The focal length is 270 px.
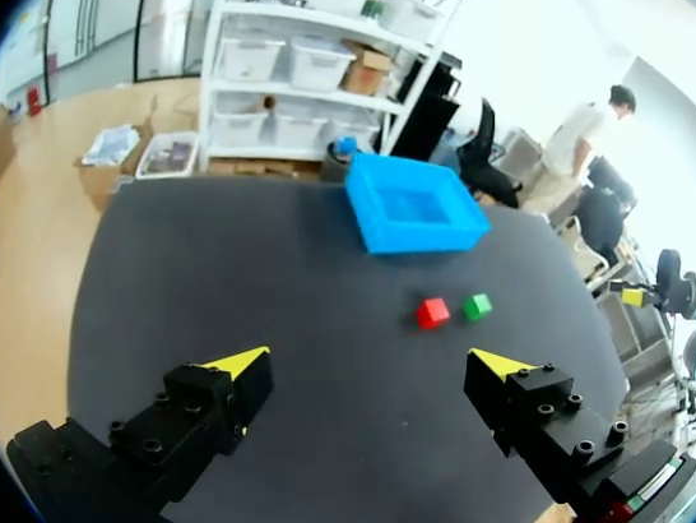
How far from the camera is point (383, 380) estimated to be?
0.291 meters

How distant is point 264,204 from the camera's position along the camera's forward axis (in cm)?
39.1

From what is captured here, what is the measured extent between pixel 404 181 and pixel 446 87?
4.933ft

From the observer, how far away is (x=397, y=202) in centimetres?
49.5

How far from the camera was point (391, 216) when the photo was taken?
1.530 ft

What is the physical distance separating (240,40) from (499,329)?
1380mm

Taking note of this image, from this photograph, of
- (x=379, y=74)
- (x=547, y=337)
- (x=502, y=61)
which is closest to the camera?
(x=547, y=337)

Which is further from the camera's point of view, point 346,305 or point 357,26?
point 357,26

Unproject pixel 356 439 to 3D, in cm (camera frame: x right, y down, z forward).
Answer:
(0.5, 18.9, 24.0)

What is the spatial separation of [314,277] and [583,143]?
1.694 metres

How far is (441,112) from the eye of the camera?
1.510 m

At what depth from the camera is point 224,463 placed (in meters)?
0.183

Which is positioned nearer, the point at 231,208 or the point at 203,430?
the point at 203,430

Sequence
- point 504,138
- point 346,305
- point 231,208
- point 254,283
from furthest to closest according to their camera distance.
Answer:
point 504,138 → point 231,208 → point 346,305 → point 254,283

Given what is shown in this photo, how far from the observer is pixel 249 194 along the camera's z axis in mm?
392

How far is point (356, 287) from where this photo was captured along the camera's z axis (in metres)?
0.358

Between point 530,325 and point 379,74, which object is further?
point 379,74

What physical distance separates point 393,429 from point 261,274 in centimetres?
24.0

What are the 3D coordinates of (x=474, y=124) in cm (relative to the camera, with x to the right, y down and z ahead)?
(110.9, -121.9, 197.1)

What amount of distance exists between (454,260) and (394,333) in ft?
0.667

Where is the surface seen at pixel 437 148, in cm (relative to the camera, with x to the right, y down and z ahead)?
(67.6, -86.2, 184.4)

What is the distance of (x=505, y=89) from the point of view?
1702 millimetres

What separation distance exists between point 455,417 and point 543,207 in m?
1.742
